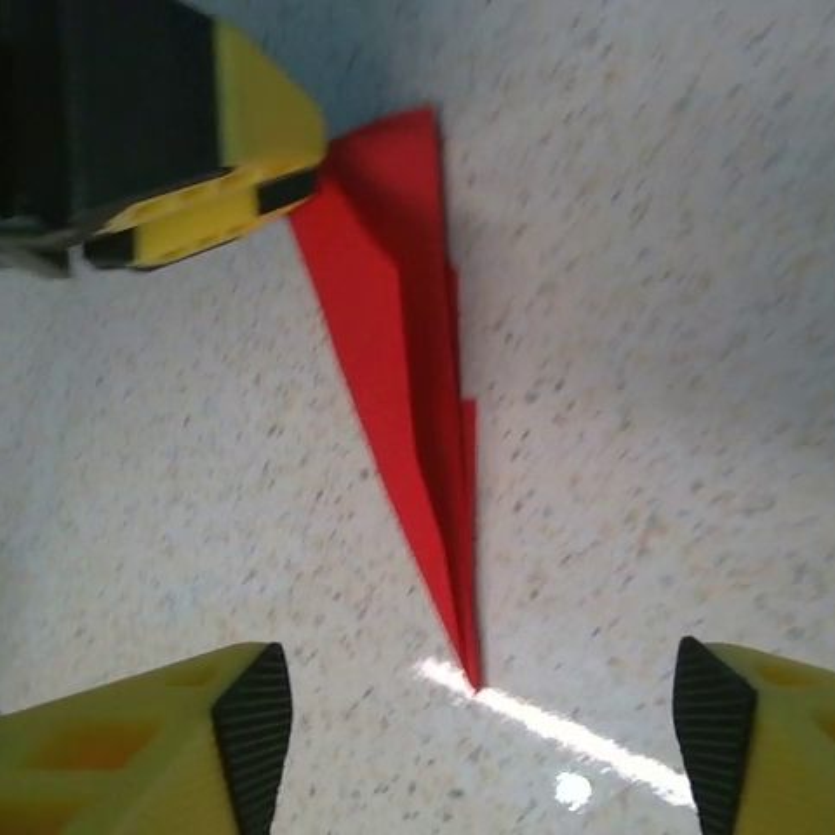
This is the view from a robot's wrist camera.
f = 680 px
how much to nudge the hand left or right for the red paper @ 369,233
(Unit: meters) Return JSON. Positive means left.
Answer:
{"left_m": 0.039}
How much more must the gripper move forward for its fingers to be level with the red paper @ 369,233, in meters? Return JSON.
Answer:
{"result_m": 0.174}
